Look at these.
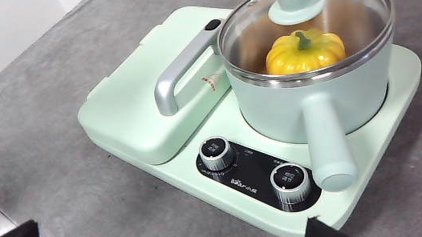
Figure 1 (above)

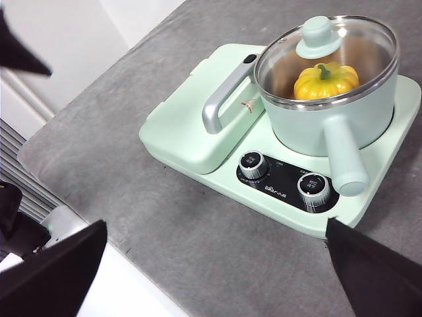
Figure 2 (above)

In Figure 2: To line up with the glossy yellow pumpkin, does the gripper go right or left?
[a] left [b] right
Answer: b
